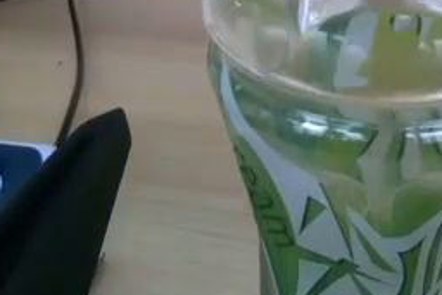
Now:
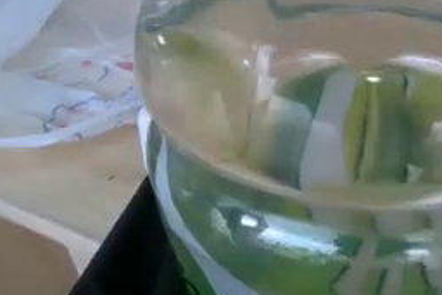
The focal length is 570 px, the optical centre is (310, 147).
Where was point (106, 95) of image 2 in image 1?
out of view
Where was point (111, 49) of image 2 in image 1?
out of view
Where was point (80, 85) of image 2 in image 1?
out of view
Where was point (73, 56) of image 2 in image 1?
out of view
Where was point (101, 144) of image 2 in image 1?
out of view
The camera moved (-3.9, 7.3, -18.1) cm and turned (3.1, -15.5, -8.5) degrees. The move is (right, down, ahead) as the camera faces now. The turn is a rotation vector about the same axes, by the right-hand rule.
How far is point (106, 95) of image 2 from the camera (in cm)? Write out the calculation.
Match in image 1: out of view, so can't triangulate
Depth ~ 53.9 cm
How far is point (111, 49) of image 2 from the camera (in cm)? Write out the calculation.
Match in image 1: out of view, so can't triangulate
Depth ~ 62.8 cm
